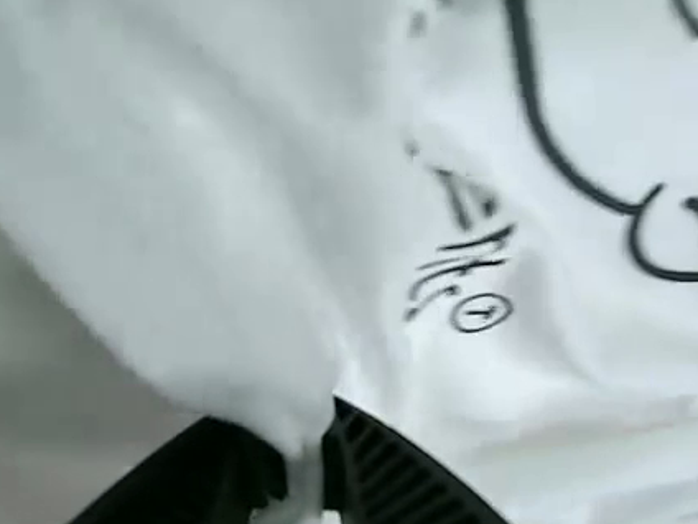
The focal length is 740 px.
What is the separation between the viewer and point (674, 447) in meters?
0.223

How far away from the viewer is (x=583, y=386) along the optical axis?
20.6cm

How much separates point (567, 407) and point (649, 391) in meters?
0.024

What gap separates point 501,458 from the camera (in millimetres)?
214

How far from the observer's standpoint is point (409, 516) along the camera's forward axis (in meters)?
0.113

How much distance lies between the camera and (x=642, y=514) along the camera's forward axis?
236mm

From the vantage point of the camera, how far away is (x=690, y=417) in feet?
0.721

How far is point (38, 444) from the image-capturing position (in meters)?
0.171

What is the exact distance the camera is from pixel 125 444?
0.174 m

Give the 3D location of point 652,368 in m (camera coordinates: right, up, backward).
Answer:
(0.084, -0.029, -0.207)

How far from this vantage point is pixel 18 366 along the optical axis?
158 millimetres

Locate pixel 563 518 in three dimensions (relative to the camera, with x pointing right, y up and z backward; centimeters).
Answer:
(6.7, -7.9, -22.8)

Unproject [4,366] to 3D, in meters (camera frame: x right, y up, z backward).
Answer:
(-0.074, -0.022, -0.158)

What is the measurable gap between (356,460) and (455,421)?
8.1 centimetres
